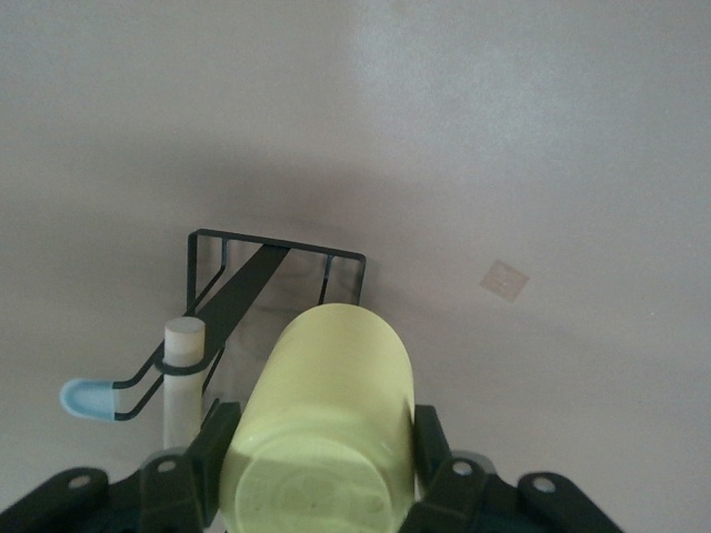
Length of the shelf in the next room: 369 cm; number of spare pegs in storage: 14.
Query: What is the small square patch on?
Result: The plain pale surface
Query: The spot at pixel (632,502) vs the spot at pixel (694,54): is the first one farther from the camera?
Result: yes
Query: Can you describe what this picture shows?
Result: A robot gripper with black fingers is around a pale yellow-green cup, with a black wire rack that has a light blue tip and a white peg beside it on a plain pale surface.
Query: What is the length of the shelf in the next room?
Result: The shelf in the next room is 369 cm long.
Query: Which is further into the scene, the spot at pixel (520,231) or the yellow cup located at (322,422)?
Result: the spot at pixel (520,231)
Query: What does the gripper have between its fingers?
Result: A pale yellow-green cup
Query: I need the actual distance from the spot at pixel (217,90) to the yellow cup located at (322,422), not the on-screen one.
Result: ~0.257 m
